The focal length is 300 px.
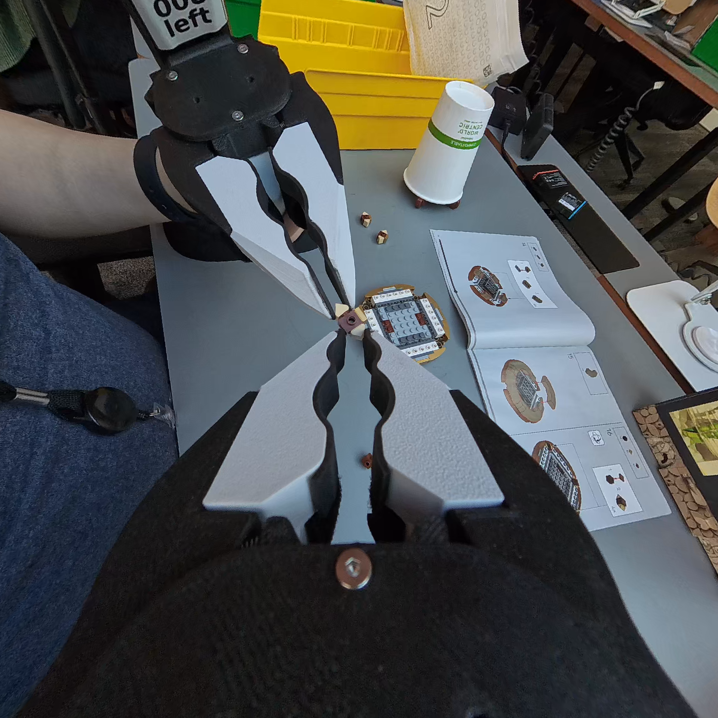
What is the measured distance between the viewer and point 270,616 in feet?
0.147

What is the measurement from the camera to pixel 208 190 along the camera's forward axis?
0.497 feet

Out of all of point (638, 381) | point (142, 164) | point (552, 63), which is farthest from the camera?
point (552, 63)

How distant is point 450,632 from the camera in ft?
0.142

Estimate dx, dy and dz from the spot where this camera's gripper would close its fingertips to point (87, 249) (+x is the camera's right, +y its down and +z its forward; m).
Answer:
(-0.316, -0.115, 0.200)

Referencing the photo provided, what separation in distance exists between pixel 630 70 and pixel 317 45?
1.688m

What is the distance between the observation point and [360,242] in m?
0.391

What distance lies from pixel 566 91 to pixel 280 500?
12.409 ft

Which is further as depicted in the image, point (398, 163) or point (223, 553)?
point (398, 163)

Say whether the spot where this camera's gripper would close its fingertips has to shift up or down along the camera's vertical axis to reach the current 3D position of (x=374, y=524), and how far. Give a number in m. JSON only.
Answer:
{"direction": "down", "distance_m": 0.152}

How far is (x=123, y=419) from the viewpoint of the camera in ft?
0.650

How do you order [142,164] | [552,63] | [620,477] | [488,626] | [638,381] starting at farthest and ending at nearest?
[552,63]
[638,381]
[620,477]
[142,164]
[488,626]

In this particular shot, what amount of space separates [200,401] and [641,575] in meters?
0.436

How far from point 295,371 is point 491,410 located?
10.90 inches

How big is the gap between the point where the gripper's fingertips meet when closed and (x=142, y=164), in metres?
0.221

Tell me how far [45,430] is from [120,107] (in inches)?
42.06

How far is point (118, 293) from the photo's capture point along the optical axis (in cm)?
101.5

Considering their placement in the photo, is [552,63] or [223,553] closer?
[223,553]

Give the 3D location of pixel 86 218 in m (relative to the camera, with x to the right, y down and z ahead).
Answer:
(-0.236, -0.122, 0.262)

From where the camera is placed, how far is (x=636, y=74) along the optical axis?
1301mm

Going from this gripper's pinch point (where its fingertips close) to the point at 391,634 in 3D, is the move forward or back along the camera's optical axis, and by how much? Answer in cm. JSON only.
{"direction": "back", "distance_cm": 11.0}

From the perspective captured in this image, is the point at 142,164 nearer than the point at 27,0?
Yes

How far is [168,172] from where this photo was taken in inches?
5.98

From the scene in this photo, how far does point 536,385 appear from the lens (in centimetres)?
34.8

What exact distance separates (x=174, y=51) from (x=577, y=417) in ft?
1.479

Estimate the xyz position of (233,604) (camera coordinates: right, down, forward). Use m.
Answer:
(-0.019, 0.038, 0.046)

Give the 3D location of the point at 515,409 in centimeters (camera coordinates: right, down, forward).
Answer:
(17.2, 5.5, 33.0)
